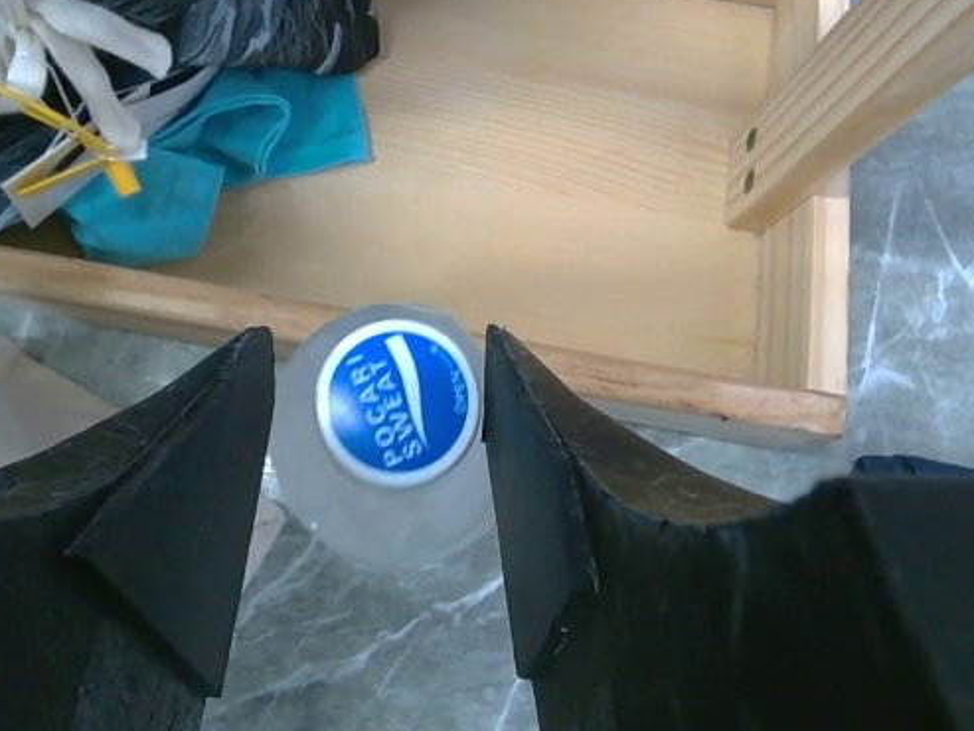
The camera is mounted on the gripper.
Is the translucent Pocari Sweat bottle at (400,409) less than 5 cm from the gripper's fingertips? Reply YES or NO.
YES
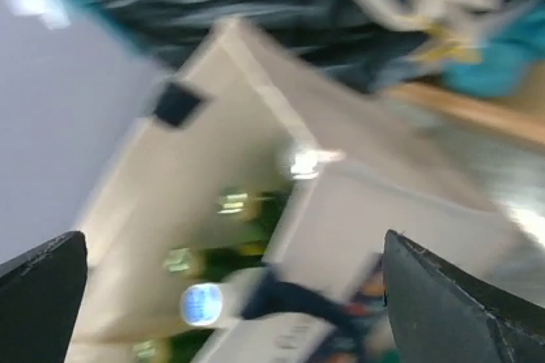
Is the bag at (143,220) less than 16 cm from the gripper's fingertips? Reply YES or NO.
NO
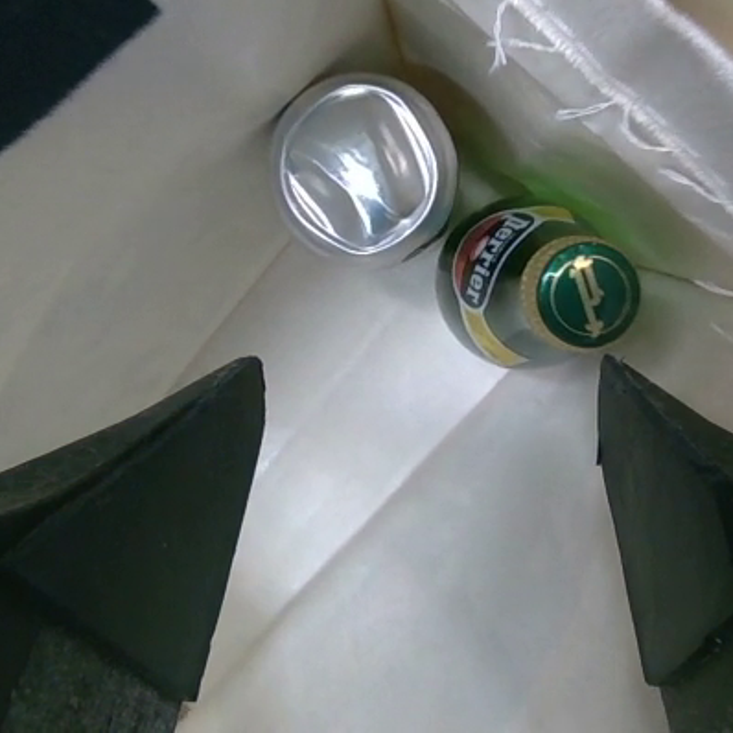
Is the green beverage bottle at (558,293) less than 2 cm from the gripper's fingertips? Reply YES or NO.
NO
